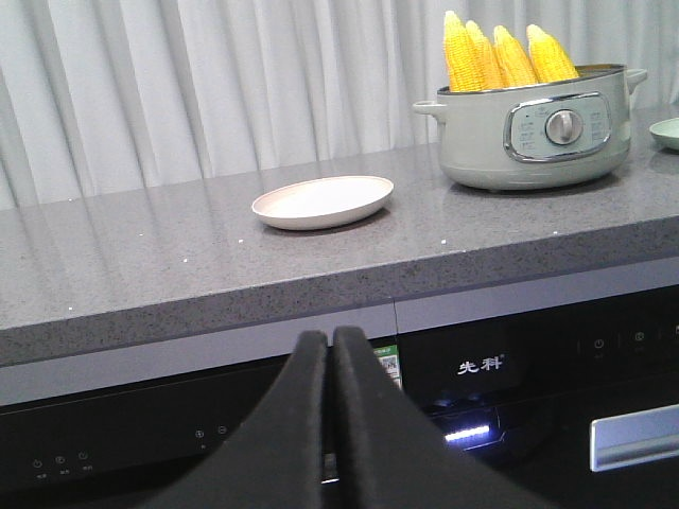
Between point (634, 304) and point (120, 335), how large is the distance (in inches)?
21.74

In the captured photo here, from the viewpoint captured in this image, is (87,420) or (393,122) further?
(393,122)

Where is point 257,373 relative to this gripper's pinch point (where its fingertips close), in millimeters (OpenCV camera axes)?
(-75, 121, 452)

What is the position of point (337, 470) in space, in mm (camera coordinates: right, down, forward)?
(2, 50, 112)

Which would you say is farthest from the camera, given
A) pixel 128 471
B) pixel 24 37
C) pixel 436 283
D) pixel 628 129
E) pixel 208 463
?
pixel 24 37

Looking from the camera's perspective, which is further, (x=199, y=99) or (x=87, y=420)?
(x=199, y=99)

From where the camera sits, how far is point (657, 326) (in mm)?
599

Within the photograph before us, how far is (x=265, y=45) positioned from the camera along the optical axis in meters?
1.055

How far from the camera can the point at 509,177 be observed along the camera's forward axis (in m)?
0.659

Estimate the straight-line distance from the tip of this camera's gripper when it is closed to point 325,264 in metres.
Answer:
0.437

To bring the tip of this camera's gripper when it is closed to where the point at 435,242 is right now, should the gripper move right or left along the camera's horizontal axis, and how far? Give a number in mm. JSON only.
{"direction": "right", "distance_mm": 118}

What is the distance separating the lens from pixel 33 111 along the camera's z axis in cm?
108.2

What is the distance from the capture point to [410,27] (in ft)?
3.554

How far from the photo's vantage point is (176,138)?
43.96 inches

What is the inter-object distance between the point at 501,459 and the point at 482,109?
426 mm

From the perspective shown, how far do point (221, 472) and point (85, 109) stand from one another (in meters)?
1.160

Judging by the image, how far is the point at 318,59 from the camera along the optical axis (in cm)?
109.8

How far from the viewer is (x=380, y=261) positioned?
54.4 cm

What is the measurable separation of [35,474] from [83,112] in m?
0.739

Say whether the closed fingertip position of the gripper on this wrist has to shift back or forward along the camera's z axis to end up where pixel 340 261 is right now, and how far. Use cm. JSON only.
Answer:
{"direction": "forward", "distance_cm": 44.0}

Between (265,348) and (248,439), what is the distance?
0.502 meters

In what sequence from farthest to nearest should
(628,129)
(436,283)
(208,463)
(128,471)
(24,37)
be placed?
(24,37) > (628,129) > (128,471) > (436,283) > (208,463)

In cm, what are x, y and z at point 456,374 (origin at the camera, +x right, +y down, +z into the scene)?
(14.7, 15.8, 59.6)

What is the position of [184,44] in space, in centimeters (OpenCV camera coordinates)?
(-28.7, -38.5, 106.9)

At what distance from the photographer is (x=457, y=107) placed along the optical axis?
2.238 feet

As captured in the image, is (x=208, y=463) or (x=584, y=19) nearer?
(x=208, y=463)

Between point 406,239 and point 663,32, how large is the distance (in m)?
0.932
